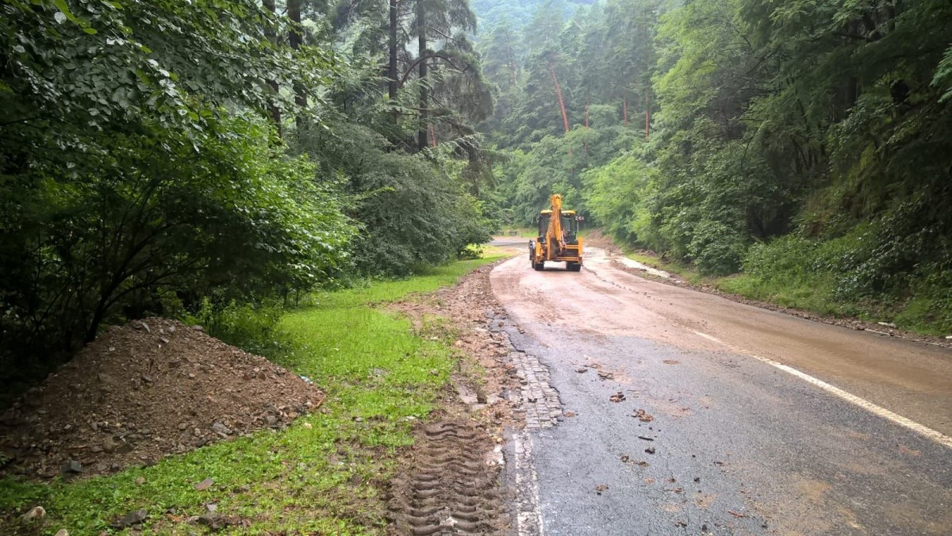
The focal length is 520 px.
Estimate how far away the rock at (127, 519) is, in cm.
316.0
